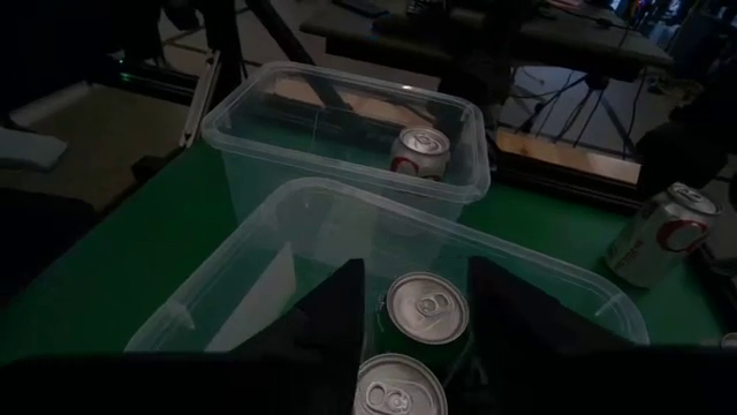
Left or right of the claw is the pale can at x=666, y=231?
right
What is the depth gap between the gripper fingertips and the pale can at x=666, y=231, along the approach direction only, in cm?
28.5
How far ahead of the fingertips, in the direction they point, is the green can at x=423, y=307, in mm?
110
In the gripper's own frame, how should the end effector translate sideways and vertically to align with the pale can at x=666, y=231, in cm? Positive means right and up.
[31.7, -11.4]
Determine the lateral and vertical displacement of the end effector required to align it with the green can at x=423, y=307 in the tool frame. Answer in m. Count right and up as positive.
[0.022, -0.090]
